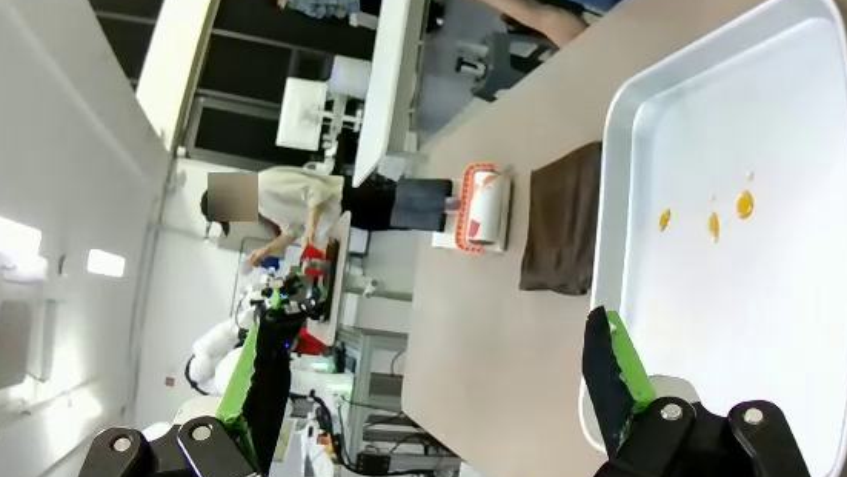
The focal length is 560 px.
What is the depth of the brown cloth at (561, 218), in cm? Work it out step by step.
Actual size: about 16.5 cm
Edges: (554, 291), (569, 154)
Apparent size = sqrt((569 - 554)^2 + (291 - 154)^2) = 138 px
Depth = focal length * actual size / apparent size = 560 * 16.5 / 138 = 67.0 cm
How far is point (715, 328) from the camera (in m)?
0.384
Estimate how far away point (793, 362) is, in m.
0.300
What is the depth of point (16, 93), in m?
2.299
